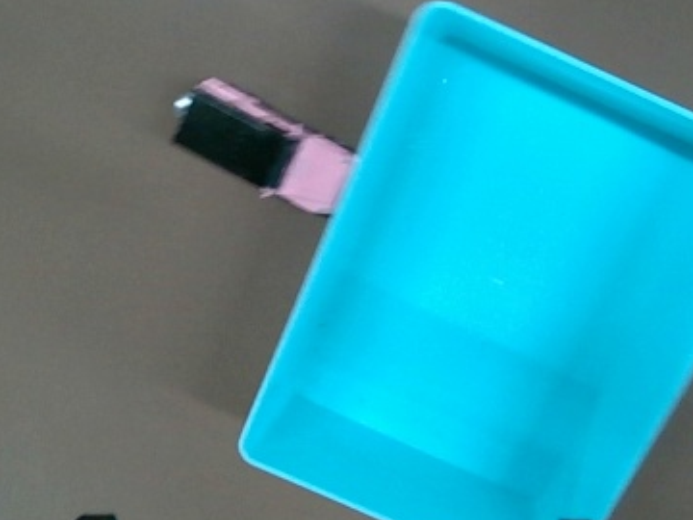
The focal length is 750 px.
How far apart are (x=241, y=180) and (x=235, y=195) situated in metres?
0.013

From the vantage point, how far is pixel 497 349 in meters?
0.558

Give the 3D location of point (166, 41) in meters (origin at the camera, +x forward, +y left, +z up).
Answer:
(0.546, 0.129, 0.158)

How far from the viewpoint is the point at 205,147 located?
0.504 meters

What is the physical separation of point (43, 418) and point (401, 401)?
300 millimetres

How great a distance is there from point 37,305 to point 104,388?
0.085 metres

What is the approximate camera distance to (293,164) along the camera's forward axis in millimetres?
502

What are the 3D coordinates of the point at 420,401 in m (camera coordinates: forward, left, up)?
(0.577, -0.058, -0.110)

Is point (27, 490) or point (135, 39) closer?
point (135, 39)

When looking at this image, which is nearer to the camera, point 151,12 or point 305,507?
point 151,12

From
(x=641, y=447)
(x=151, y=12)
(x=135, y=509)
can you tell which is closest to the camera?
(x=641, y=447)

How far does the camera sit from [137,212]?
1.899 feet

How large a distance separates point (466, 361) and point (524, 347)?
45 millimetres

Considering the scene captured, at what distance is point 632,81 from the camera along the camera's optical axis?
50.1cm

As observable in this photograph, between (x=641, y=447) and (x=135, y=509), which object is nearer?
(x=641, y=447)

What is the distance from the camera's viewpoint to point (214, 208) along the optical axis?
0.569m

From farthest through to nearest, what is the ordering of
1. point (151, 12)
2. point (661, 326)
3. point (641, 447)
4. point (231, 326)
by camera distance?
point (231, 326) > point (151, 12) > point (661, 326) > point (641, 447)

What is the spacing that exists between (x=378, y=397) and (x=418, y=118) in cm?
21.6

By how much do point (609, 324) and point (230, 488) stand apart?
13.08 inches

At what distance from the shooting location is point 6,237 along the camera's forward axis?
600 mm

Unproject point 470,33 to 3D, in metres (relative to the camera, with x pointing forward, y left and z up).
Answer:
(0.471, -0.079, 0.144)

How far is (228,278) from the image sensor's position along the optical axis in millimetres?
579

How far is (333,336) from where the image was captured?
0.576 metres
